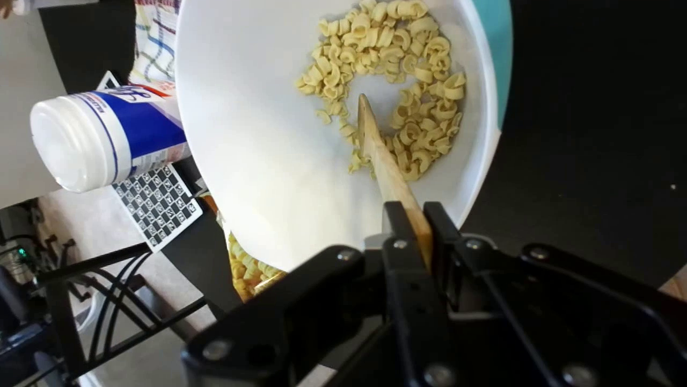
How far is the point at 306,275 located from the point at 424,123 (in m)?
0.300

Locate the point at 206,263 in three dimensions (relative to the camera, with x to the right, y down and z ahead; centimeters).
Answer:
(-26.7, 13.1, 75.3)

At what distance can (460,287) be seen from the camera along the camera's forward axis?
0.125 metres

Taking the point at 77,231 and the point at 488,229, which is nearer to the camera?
the point at 488,229

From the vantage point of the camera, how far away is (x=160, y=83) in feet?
1.633

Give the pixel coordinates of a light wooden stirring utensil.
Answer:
(395, 177)

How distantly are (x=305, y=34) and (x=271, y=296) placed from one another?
0.352m

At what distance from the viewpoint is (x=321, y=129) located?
1.464 ft

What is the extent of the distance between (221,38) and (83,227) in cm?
309.9

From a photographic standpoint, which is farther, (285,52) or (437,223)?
(285,52)

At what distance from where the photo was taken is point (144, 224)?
2.548ft

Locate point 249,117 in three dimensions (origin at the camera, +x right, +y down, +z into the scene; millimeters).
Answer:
(-100, -79, 406)

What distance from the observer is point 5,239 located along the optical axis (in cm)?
340.7

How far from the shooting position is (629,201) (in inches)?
13.35

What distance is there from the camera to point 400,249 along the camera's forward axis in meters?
0.124

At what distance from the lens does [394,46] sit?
374mm

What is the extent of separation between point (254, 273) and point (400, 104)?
1.006 ft

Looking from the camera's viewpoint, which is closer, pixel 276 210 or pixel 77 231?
pixel 276 210
